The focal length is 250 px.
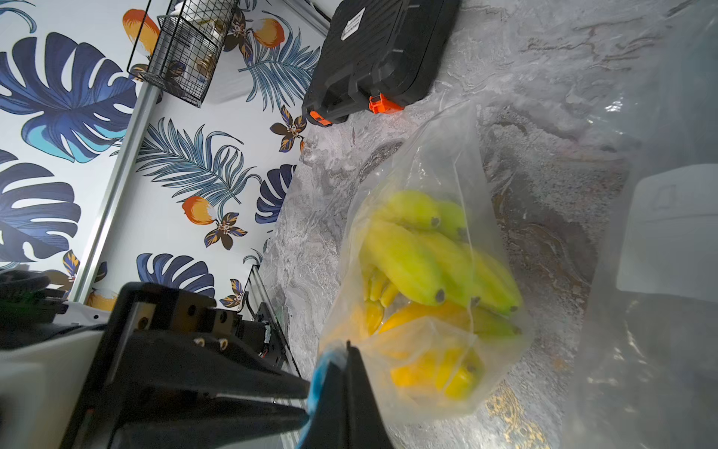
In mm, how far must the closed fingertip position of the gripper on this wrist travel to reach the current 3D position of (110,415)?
109

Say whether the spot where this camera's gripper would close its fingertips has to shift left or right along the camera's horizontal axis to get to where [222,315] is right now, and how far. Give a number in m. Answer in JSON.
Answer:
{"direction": "left", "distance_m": 0.085}

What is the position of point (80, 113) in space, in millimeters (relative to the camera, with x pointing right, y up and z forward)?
(-620, 228, 579)

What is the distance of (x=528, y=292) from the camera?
0.666 feet

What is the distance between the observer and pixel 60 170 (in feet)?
1.895

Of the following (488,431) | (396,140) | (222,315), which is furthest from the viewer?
(396,140)

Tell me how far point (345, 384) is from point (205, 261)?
2.710ft

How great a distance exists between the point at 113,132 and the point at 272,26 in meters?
0.494

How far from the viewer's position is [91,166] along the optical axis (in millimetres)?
602

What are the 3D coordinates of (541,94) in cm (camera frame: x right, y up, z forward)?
(18.6, 11.2, 24.1)

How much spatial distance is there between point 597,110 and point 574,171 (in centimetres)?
4.9

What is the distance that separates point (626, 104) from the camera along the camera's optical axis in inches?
7.38

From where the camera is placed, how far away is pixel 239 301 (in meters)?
0.846

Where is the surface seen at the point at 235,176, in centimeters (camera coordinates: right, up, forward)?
(-34.5, 12.4, 76.7)

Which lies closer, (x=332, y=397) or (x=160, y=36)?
(x=332, y=397)

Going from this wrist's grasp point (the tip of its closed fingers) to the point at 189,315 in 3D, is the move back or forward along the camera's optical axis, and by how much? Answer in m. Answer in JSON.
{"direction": "forward", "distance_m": 0.054}

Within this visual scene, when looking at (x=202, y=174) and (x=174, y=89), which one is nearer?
(x=174, y=89)

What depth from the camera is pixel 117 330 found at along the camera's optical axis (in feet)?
0.414

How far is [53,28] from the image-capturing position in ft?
1.751

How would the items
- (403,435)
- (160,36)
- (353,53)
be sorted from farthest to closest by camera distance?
(160,36) > (353,53) > (403,435)

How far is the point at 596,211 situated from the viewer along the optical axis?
7.23 inches

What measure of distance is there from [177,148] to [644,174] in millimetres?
856

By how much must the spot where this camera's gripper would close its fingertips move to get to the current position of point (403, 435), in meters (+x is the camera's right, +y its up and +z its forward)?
(0.055, -0.152, 0.157)

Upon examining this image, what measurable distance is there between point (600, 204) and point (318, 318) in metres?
0.388

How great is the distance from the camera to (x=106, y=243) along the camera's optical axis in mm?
636

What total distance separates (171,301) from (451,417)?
231mm

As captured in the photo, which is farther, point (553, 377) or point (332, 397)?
point (553, 377)
